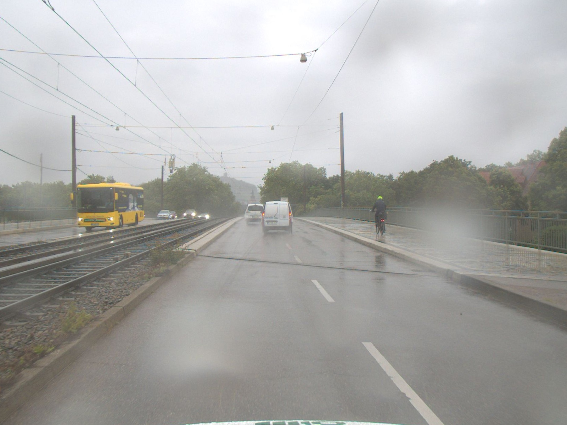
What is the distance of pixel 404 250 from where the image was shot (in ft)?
63.2

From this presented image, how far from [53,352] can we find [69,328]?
2.54ft

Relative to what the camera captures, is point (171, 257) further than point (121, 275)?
Yes

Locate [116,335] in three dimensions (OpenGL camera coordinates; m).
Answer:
(-2.03, -1.43, -6.94)

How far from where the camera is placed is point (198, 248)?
1970 cm

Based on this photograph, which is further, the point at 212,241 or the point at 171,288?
the point at 212,241

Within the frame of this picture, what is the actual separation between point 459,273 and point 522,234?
8.26 metres

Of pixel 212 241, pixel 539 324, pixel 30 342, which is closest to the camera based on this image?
pixel 30 342

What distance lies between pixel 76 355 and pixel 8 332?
5.89 feet

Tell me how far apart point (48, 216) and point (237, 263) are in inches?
1732

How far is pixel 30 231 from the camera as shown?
129 feet

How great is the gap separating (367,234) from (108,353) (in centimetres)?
2412

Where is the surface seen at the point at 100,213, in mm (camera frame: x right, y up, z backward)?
(-12704, -45, -39510)

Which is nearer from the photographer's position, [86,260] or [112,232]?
[86,260]

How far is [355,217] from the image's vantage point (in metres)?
55.3

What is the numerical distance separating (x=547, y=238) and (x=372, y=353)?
46.5 feet

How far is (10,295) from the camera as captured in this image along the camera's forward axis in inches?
400

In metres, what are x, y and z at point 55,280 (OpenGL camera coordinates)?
(-5.05, -1.43, -12.56)

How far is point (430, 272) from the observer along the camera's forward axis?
1436 centimetres

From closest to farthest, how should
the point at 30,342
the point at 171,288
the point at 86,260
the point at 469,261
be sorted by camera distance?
1. the point at 30,342
2. the point at 171,288
3. the point at 469,261
4. the point at 86,260

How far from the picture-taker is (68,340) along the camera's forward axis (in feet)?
20.1

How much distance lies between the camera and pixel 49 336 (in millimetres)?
6554

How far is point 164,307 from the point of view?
9.13 meters
